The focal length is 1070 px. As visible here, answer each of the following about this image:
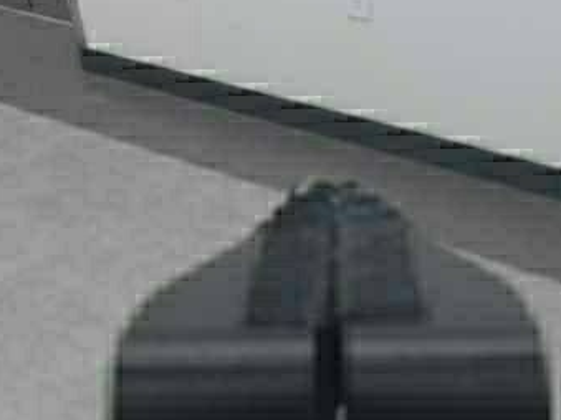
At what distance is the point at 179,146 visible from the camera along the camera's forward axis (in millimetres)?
2576

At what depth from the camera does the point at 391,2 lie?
7.471ft

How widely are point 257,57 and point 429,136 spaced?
1.645 feet

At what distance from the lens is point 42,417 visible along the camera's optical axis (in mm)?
1784

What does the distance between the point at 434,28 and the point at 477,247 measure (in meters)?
0.48

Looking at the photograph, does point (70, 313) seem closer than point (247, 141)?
Yes

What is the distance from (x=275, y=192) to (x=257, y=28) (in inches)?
18.27

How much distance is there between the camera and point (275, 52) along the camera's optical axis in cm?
256.2

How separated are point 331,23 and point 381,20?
0.454 ft

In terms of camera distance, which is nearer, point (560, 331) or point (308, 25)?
point (560, 331)

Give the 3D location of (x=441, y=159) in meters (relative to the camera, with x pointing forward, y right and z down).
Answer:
(2.372, 0.355, -0.112)

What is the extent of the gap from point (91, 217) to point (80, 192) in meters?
0.12

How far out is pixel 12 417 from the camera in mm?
1791

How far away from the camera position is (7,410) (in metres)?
1.81

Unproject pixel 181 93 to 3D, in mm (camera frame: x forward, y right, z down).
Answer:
(2831, -259, -306)

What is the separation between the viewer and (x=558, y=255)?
205.6cm

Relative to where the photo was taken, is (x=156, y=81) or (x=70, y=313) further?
(x=156, y=81)

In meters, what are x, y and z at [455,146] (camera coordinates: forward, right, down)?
(2.330, 0.382, -0.139)

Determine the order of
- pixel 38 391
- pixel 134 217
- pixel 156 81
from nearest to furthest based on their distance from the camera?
pixel 38 391 → pixel 134 217 → pixel 156 81

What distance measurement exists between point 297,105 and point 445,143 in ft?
1.37

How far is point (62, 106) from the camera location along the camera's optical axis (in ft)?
9.29

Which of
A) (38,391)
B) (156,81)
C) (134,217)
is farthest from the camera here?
(156,81)

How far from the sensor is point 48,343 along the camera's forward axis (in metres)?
1.95
